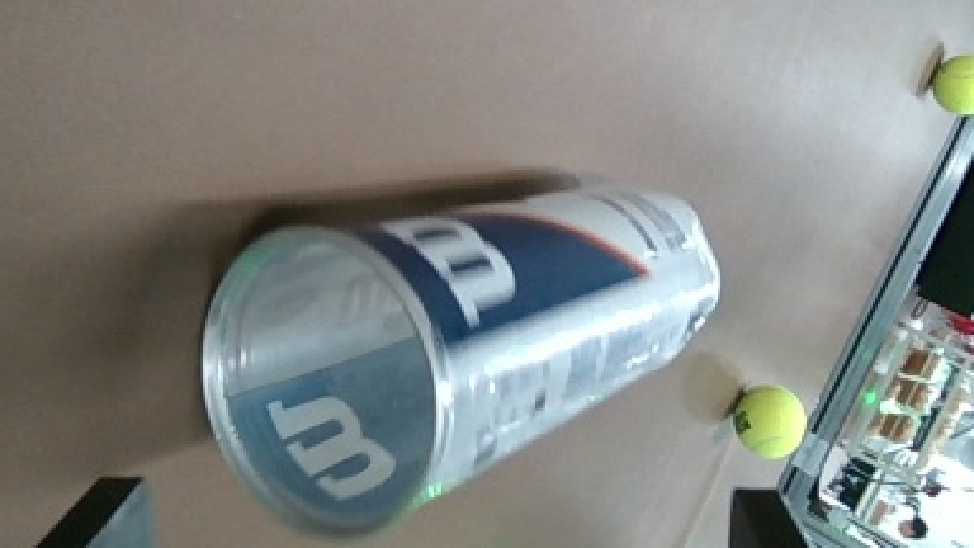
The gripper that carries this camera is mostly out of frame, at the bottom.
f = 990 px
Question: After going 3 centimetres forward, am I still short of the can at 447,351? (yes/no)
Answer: Yes

